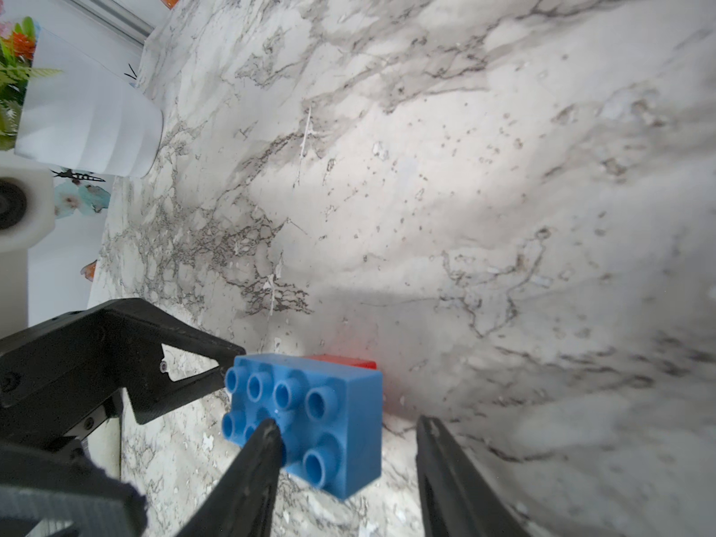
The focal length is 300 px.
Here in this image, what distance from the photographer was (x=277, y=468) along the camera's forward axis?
90 millimetres

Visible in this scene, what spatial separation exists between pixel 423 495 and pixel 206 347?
0.108m

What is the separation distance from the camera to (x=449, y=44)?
12.9cm

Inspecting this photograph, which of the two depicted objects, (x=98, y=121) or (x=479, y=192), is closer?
(x=479, y=192)

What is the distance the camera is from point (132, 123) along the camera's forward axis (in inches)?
13.17

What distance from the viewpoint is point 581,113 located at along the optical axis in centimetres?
9.7

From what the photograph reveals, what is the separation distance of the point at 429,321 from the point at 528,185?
5.5 cm

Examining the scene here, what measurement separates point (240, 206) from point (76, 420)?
0.144 metres

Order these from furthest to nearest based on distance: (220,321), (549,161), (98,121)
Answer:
(98,121) > (220,321) > (549,161)

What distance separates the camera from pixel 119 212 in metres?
0.443

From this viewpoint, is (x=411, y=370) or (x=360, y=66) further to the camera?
(x=360, y=66)

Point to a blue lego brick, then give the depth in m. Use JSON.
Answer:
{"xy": [320, 418], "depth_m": 0.084}

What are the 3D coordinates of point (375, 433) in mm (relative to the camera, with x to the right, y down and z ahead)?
(5, 46, 91)

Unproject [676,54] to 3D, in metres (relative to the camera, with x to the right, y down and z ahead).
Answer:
(0.086, -0.054, 0.085)

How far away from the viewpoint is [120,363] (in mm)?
150

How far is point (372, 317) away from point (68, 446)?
140 mm

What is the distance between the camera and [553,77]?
103mm

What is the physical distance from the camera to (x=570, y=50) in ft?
0.332
